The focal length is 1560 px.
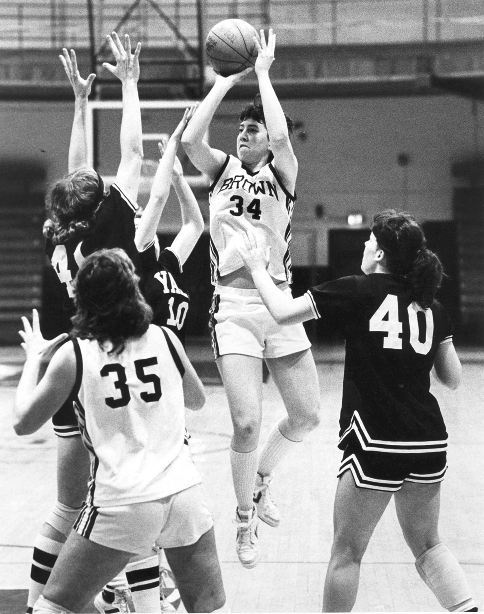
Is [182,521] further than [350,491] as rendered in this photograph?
No

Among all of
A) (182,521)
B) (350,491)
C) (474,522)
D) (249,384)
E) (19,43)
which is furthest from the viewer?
(19,43)

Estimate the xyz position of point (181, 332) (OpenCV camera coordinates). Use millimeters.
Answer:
(-272, 116, 6980)

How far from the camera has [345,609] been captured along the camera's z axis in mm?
5699

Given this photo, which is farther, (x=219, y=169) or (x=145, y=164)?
(x=145, y=164)

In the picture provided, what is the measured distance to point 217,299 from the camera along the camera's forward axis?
24.9 feet

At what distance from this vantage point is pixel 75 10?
28953 mm

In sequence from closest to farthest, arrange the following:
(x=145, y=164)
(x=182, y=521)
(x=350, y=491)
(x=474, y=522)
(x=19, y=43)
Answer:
1. (x=182, y=521)
2. (x=350, y=491)
3. (x=474, y=522)
4. (x=145, y=164)
5. (x=19, y=43)

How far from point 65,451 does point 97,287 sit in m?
1.65

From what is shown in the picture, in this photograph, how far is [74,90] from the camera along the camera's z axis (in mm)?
7113

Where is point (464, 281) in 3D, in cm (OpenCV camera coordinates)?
(412, -47, 2891)

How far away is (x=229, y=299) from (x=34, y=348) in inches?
100

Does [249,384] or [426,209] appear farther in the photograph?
[426,209]

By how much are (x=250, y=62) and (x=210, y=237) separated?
87 centimetres

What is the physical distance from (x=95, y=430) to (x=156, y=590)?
1.37 metres

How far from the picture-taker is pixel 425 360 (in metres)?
5.60

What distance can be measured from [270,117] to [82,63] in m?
19.3

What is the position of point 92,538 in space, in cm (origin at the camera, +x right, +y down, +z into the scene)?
(-43, 67, 448)

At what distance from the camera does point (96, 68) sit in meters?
19.3

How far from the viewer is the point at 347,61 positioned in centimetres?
2769

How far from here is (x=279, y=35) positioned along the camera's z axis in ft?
94.3

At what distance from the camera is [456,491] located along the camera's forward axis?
11.0m

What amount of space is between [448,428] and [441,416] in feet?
32.9
